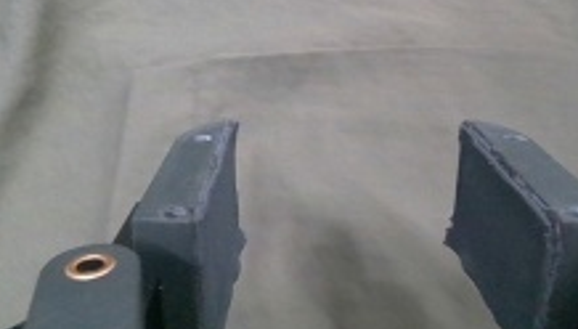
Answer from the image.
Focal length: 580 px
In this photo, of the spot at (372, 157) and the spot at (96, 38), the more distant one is the spot at (96, 38).
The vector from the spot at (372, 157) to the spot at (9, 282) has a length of 10.1 centimetres.
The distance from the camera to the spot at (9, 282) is 15.2 centimetres.
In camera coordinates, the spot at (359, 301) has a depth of 13.9 centimetres.
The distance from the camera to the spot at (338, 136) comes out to 16.3 centimetres.
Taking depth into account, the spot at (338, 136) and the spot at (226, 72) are 4.0 centimetres apart.
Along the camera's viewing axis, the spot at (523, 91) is 16.3 centimetres out.
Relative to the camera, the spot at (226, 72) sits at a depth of 17.5 centimetres.
